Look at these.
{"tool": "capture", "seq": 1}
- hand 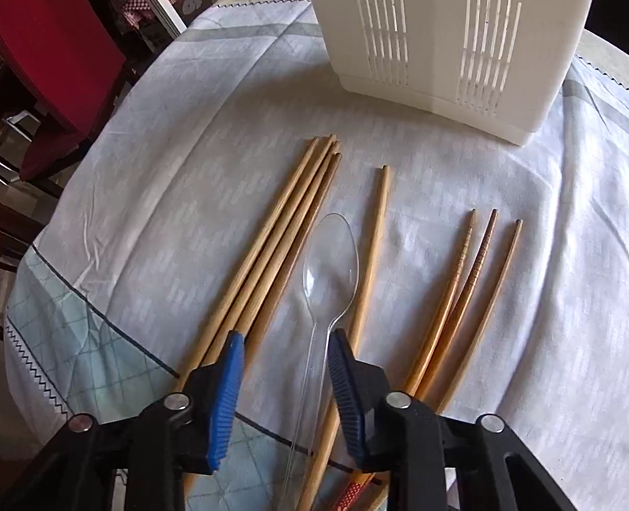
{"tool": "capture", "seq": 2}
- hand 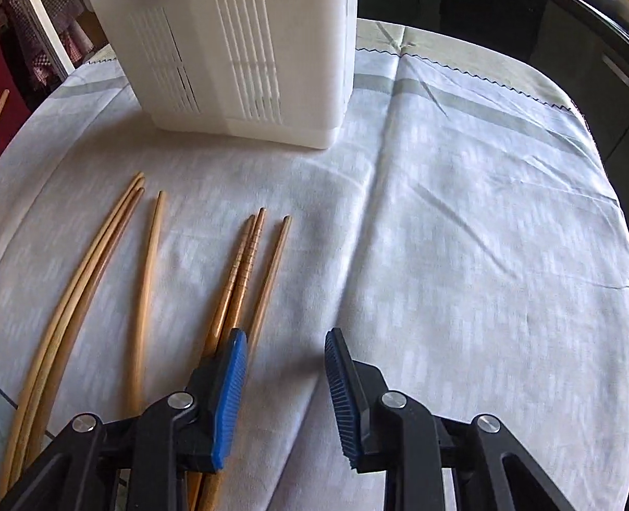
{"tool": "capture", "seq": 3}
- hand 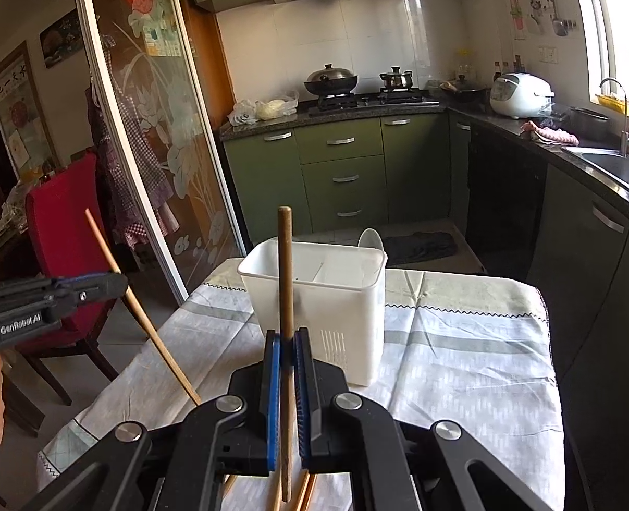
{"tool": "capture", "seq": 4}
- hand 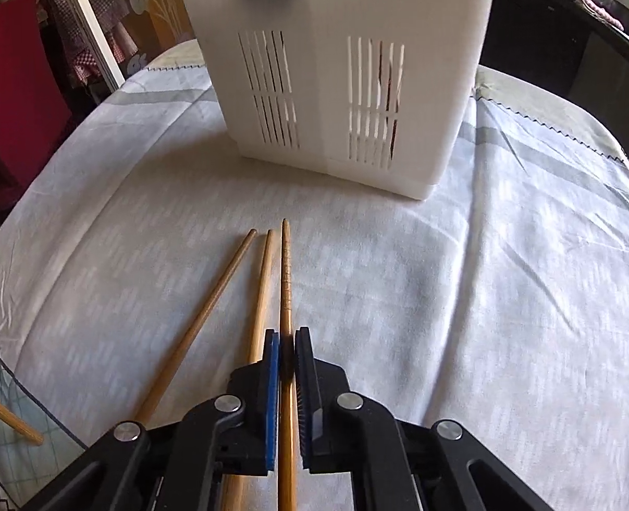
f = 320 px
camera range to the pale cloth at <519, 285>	5.8 inches.
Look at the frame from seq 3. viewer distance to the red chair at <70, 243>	34.2 inches.
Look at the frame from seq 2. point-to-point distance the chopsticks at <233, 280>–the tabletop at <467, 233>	4.7 inches.
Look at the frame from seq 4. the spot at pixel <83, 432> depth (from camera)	4.6 inches.
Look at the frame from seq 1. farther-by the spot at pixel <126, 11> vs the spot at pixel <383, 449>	27.7 inches.
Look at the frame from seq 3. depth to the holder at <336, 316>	11.7 inches.
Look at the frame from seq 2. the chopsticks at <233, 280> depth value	5.6 inches.
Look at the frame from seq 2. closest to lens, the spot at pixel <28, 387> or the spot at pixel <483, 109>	The spot at pixel <28, 387>.
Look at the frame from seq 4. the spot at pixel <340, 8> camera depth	3.6 inches.
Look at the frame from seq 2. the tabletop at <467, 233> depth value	6.1 inches.
